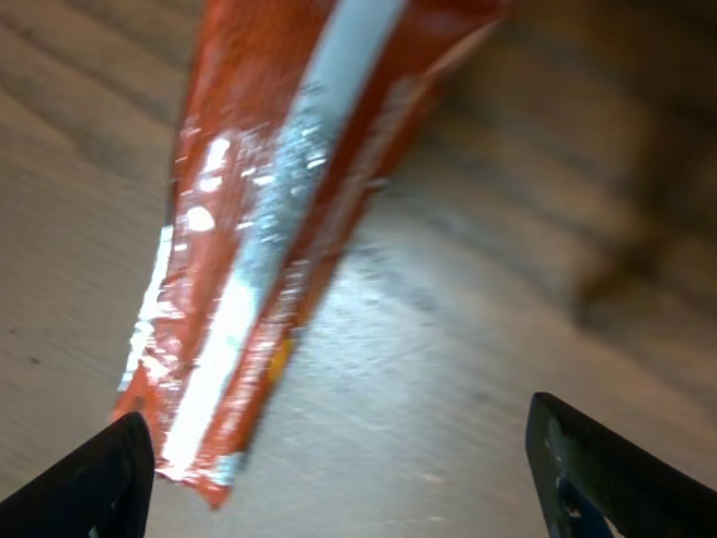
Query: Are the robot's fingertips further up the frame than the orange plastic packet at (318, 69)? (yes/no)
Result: No.
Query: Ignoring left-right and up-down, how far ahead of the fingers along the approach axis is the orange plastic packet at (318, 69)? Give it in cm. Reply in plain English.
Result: In the gripper's forward direction, the gap from the tips to the orange plastic packet at (318, 69) measures 3.2 centimeters.
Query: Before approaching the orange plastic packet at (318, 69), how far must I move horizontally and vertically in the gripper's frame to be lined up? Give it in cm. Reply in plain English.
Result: To line the gripper up with the orange plastic packet at (318, 69) in its own frame, it should move 0.1 centimeters to the left and 6.7 centimeters up.
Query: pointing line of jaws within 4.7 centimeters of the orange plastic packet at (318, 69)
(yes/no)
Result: No.
